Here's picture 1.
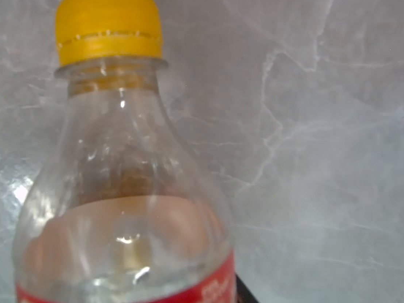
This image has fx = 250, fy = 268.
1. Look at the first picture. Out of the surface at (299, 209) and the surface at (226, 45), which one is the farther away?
The surface at (299, 209).
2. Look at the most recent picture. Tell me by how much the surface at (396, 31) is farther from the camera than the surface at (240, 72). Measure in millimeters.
22 mm.
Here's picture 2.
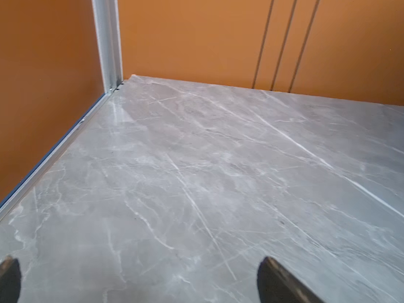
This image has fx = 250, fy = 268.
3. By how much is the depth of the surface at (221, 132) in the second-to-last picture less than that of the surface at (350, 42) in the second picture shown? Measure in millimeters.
409 mm.
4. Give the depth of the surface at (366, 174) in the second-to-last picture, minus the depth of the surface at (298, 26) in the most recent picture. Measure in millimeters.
-372 mm.
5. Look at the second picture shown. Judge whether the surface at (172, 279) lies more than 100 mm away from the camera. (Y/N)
Y.
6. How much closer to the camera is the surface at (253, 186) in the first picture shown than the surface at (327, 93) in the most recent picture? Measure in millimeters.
461 mm.
